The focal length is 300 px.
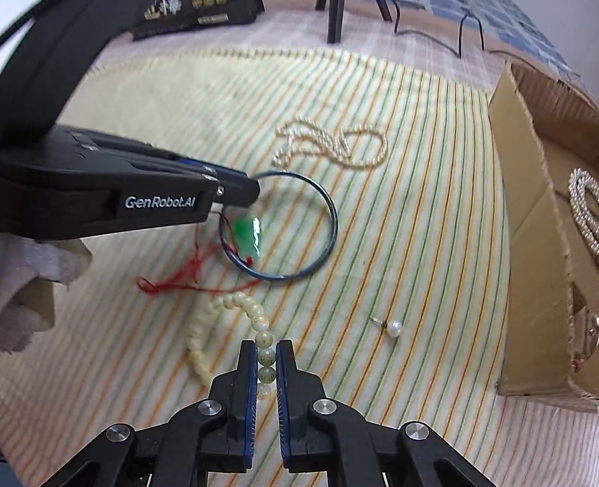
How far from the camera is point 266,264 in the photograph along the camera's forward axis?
0.17 m

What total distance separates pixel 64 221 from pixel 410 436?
0.10m

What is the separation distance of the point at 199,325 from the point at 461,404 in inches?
6.02

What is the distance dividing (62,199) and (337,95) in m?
0.23

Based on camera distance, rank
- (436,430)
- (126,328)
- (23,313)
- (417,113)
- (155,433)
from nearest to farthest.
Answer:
(155,433) → (23,313) → (436,430) → (126,328) → (417,113)

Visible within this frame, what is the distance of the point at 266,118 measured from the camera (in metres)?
0.23

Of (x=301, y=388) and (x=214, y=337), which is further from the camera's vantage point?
(x=214, y=337)

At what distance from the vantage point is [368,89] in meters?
0.24

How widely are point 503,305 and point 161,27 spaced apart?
1.804ft

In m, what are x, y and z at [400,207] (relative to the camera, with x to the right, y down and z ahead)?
(0.064, -0.024, 0.181)

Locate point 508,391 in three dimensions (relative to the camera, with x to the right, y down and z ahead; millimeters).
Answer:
(118, 75, 119)

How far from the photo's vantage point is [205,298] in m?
0.16

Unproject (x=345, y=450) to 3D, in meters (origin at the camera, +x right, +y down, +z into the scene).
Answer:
(0.012, 0.048, 0.058)

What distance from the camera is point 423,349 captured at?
0.467 ft

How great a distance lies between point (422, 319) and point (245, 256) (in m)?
0.11

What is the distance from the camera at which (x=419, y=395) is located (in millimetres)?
131

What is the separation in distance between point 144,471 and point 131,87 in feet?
1.22

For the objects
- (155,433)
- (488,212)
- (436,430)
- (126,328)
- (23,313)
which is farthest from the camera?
(488,212)

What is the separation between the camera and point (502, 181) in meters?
0.19

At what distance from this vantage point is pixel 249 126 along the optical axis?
0.735 feet

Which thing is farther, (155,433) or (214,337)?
(214,337)

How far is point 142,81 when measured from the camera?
28.4cm

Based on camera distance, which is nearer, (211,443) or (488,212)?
(211,443)
